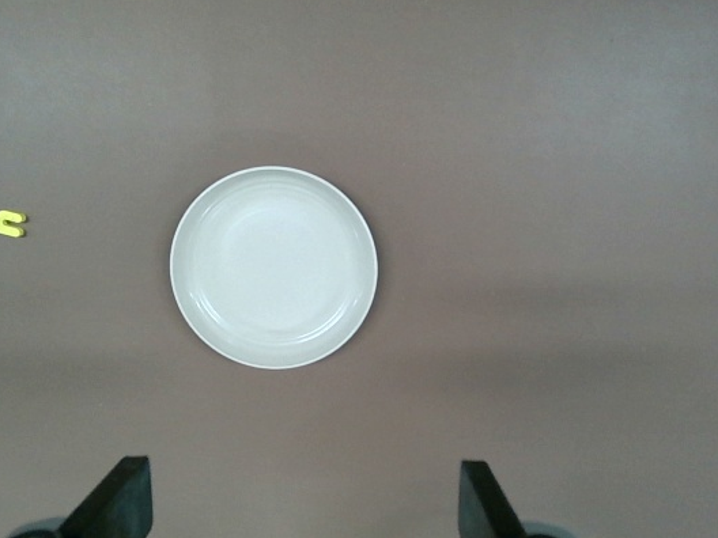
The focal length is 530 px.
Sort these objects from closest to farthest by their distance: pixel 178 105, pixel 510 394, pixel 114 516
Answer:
pixel 114 516
pixel 178 105
pixel 510 394

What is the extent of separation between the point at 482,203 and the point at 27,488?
1.883 ft

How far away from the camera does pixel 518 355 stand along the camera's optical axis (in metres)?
0.558

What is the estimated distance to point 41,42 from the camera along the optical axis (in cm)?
47.5

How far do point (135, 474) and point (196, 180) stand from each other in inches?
16.12

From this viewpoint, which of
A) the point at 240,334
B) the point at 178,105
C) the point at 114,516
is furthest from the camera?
the point at 240,334

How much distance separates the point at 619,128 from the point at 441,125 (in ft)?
0.576

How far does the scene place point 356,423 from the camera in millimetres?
563

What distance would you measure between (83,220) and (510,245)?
0.424 metres

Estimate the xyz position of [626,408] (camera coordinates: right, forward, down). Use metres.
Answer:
(0.292, 0.576, 0.153)

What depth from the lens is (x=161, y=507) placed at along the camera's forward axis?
0.570 meters

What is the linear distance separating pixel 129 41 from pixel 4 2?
11.4 cm

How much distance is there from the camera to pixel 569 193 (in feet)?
1.738

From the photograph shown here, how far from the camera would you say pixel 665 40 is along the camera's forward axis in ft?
1.666

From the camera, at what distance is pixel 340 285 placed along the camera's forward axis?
20.76 inches

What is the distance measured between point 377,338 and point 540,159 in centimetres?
24.1

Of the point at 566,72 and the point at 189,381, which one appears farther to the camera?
the point at 189,381

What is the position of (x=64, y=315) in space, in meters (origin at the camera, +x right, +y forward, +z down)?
(-0.300, 0.524, 0.048)

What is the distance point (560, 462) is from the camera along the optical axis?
58.5cm

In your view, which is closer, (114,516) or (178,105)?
(114,516)

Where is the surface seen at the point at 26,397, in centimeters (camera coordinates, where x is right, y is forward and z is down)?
(-35.0, 53.7, 13.5)

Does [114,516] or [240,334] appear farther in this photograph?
[240,334]

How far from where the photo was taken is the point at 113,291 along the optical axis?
0.522 metres
